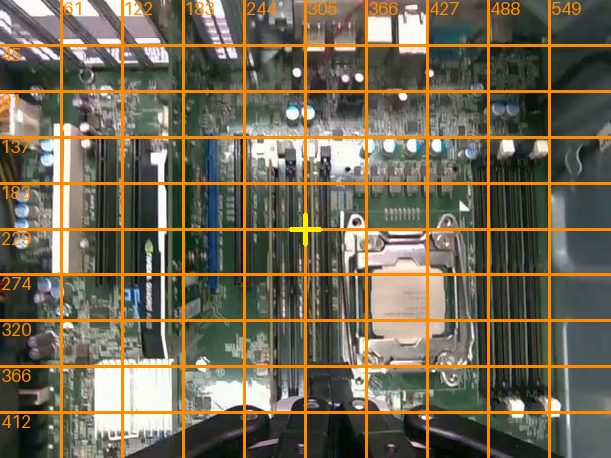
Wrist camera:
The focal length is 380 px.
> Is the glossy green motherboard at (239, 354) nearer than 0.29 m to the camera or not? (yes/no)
yes
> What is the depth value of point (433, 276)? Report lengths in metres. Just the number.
0.221
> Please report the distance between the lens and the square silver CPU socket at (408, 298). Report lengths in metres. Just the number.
0.220
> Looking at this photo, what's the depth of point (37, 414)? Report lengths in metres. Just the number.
0.217
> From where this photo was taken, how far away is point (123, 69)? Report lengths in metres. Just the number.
0.229
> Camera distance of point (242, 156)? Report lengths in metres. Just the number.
0.225
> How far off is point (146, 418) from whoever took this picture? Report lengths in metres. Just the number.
0.213
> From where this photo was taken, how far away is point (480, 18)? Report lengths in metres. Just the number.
0.213
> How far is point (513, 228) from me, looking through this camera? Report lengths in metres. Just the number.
0.225
